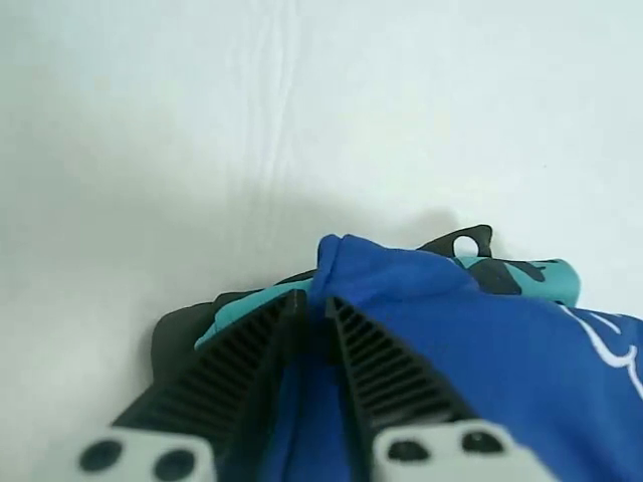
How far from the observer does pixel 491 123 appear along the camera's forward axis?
0.700 ft

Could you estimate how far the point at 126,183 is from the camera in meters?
0.18

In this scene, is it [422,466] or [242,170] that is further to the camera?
[242,170]

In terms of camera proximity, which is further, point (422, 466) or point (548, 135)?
point (548, 135)

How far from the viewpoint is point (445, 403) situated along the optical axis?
8.8cm

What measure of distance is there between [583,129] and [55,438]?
0.876 ft

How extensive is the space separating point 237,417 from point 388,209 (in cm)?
13.3

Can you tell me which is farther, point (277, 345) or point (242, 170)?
point (242, 170)

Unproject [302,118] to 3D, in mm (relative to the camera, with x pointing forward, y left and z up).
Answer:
(198, 12, 53)

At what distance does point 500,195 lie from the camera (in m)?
0.21

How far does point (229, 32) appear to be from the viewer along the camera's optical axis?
0.19 metres

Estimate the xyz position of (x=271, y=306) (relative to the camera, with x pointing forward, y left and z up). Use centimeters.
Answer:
(12.3, 1.6, -1.8)

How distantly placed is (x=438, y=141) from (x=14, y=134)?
0.18 metres

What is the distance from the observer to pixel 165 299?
0.600 ft

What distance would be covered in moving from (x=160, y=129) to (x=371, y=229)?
0.321 feet

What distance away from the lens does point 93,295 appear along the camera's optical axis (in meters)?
0.18

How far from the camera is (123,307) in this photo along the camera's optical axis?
18.0 cm

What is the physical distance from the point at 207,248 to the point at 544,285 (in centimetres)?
13.2

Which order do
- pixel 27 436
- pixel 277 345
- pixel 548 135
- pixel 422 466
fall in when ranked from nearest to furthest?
pixel 422 466 < pixel 277 345 < pixel 27 436 < pixel 548 135

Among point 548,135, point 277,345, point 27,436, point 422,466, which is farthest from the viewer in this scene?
point 548,135

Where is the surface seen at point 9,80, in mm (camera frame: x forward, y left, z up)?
(177, 126, 63)

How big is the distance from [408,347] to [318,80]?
0.448 ft

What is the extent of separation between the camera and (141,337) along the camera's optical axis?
180 mm
